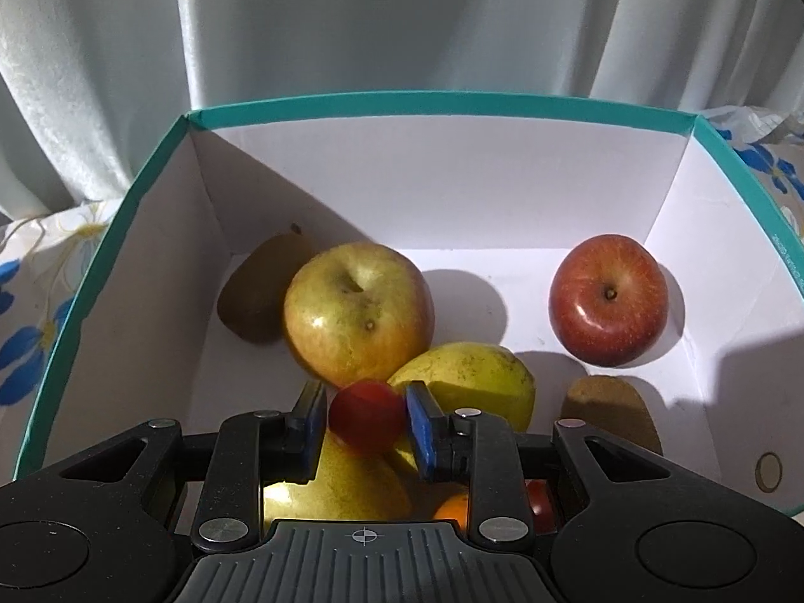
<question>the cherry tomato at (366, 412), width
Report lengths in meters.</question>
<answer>0.023 meters</answer>
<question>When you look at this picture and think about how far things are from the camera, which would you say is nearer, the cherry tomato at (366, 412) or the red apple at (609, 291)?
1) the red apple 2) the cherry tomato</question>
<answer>2</answer>
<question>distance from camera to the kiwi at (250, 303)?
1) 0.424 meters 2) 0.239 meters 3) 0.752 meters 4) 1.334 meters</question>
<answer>2</answer>
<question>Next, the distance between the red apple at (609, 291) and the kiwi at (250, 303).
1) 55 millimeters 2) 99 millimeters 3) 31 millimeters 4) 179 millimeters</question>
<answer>4</answer>
